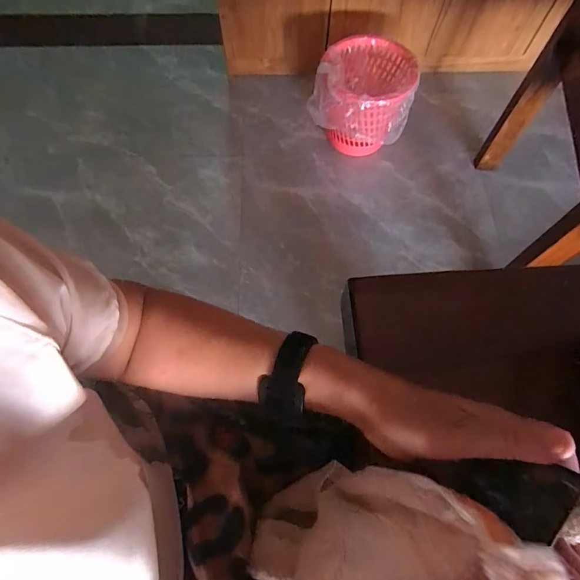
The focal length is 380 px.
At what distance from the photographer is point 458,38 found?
1.386m

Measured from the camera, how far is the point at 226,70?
1.446 m

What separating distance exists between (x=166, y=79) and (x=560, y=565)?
65.14 inches

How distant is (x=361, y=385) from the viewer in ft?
0.848

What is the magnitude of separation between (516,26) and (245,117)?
1.030 m

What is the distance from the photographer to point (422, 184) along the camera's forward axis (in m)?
1.254

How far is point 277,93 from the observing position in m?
1.334

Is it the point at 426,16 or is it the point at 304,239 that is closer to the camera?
the point at 304,239

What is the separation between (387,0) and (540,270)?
1.326 meters

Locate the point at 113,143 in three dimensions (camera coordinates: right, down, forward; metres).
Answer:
(-0.612, -0.508, 1.313)

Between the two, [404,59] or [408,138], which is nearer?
[404,59]

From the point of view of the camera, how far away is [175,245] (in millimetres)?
1145

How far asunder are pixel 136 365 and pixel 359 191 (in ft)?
3.452

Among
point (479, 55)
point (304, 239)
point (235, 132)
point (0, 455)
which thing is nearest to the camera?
point (0, 455)

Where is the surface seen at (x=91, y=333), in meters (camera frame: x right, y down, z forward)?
(-0.132, 0.029, 0.252)

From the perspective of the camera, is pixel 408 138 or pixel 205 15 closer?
pixel 408 138

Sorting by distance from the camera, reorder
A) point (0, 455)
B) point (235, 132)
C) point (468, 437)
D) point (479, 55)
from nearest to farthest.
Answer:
point (0, 455) < point (468, 437) < point (235, 132) < point (479, 55)

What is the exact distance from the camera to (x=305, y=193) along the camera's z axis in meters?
1.220

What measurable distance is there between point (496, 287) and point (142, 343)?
31.3 cm

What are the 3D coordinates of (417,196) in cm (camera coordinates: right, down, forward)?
(41.5, -30.6, 123.6)

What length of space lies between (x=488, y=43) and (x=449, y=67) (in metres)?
0.146

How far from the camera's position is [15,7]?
5.668ft

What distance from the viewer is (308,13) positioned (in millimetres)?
1295
